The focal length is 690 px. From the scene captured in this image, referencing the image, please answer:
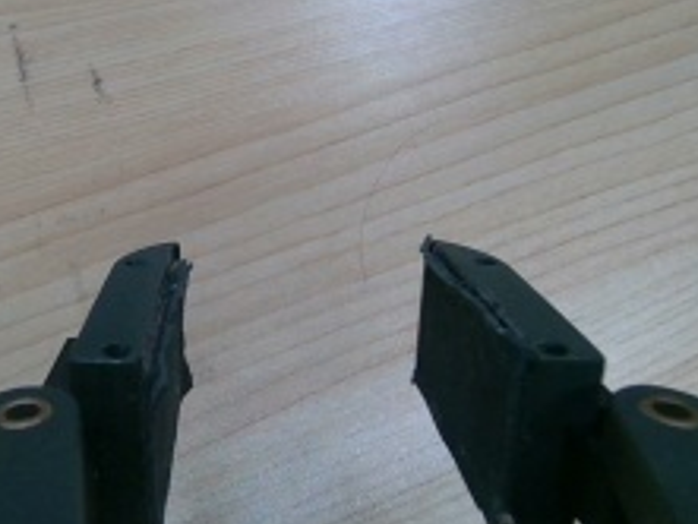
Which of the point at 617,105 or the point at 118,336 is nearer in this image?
the point at 118,336

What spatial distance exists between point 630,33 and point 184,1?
0.14 metres

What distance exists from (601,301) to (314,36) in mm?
115

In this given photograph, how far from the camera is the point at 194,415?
14.4cm

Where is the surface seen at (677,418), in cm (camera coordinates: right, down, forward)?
(3.2, 1.6, 7.5)

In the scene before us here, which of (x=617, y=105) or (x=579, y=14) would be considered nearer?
(x=617, y=105)

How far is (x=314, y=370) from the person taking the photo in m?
0.15

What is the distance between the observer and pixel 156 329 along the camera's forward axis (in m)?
0.08

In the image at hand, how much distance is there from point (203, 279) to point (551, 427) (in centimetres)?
10.3

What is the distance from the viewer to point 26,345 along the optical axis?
148mm

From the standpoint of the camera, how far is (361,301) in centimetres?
16.5

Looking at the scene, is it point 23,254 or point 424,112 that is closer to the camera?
point 23,254

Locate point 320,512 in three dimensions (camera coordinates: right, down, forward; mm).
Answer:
(-6, 50, 136)

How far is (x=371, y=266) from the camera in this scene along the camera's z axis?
0.17m

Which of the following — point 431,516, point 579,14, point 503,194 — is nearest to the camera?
point 431,516

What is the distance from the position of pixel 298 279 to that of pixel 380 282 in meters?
0.02

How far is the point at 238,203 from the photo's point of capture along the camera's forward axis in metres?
0.18

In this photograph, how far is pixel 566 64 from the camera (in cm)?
21.9

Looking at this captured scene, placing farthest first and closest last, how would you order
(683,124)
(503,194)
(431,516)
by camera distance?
1. (683,124)
2. (503,194)
3. (431,516)

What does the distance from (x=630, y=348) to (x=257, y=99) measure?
11.6 centimetres

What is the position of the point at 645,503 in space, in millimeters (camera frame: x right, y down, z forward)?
(26, 22, 66)

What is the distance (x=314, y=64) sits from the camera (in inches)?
8.27

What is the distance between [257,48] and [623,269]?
12.1cm
